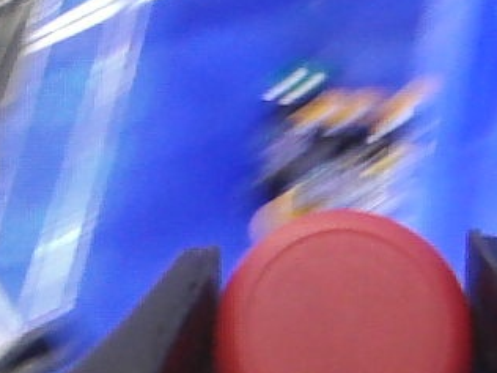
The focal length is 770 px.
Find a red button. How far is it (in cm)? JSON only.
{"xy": [342, 347], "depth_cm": 10.5}
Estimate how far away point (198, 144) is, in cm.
63.6
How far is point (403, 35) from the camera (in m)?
0.498
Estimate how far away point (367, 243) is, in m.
0.115
